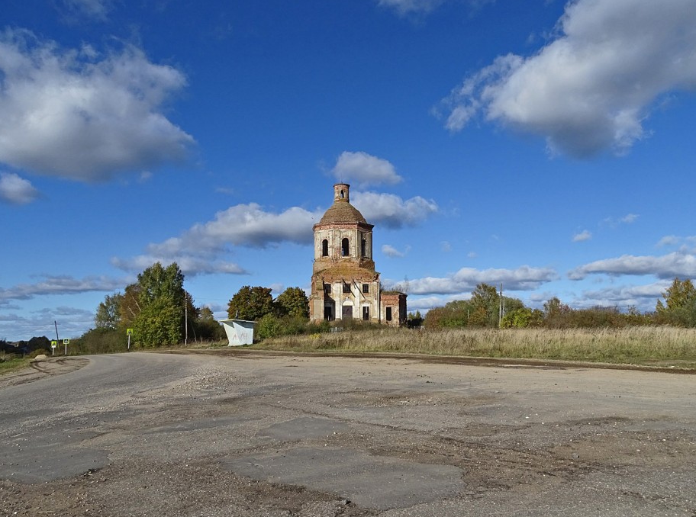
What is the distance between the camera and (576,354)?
27.1 meters

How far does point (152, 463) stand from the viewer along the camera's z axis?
24.3ft

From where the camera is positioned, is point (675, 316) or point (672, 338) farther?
point (675, 316)

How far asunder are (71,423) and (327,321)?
5501cm

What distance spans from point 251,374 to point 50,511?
15.0 metres

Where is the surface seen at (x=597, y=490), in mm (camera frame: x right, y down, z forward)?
(2395, 2236, 5858)

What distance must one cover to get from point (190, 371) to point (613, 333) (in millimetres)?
21053

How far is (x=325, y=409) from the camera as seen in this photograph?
448 inches

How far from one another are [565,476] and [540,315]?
55819 mm

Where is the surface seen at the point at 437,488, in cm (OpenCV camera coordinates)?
(89, 229, 608)

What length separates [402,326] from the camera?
67.6 metres

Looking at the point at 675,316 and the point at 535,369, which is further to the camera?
the point at 675,316

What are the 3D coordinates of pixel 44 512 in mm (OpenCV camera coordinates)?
(-2778, 2333, 5636)

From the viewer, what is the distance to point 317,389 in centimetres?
1489

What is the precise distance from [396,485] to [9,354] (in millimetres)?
74229

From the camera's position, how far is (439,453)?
24.7 ft

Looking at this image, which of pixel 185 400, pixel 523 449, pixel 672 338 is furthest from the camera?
pixel 672 338

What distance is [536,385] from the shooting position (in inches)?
578

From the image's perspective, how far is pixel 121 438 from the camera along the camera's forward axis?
9.12 meters

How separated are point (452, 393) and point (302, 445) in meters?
5.89

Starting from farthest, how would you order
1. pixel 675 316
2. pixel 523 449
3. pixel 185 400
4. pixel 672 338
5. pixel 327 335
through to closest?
1. pixel 675 316
2. pixel 327 335
3. pixel 672 338
4. pixel 185 400
5. pixel 523 449

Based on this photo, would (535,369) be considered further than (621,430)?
Yes

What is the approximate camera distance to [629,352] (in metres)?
27.0
